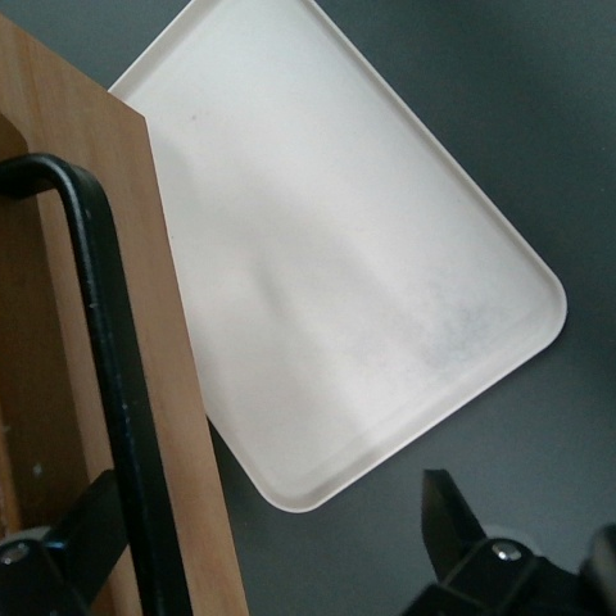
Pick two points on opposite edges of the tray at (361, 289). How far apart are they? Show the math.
True size ≈ 38.3 cm
Edges: (160, 36), (436, 424)
Size in the image = √((436 − 160)² + (424 − 36)²) = 476 px
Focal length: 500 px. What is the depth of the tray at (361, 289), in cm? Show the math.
Depth = focal length × true size ÷ size in the image = 500 × 38.3 ÷ 476 = 40.2 cm
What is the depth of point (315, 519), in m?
0.391
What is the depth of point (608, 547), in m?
0.094
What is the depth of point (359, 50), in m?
0.372
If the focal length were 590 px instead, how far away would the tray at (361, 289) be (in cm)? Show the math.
Depth = focal length × true size ÷ size in the image = 590 × 38.3 ÷ 476 = 47.5 cm
